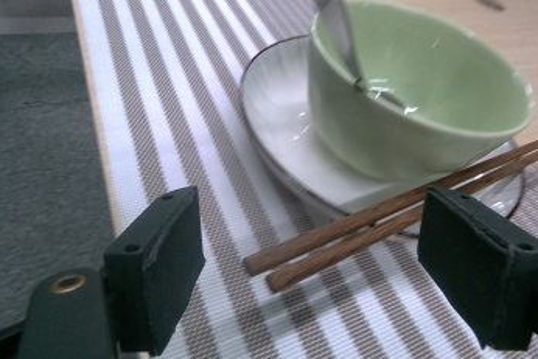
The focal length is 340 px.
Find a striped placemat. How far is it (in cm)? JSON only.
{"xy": [366, 319], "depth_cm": 16.0}
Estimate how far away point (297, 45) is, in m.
0.244
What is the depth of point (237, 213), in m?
0.181
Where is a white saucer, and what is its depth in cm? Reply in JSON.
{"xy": [327, 184], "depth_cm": 19.8}
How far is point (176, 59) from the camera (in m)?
0.254
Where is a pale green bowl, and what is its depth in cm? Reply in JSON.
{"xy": [464, 94], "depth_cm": 21.6}
